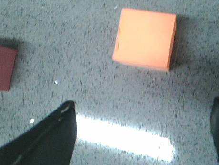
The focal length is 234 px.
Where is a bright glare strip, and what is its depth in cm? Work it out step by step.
Position in the image: (125, 137)
Edge pixels: (121, 150), (127, 127)
Size in the image = √((127 − 121)² + (150 − 127)²) = 24 px
Physical size ≈ 2.9 cm
Depth = focal length × physical size ÷ size in the image = 234 × 2.9 ÷ 24 = 28.3 cm
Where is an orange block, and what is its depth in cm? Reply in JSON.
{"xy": [144, 39], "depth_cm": 25.2}
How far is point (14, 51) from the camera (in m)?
0.329
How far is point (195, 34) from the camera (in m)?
0.308
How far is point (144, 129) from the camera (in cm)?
29.7
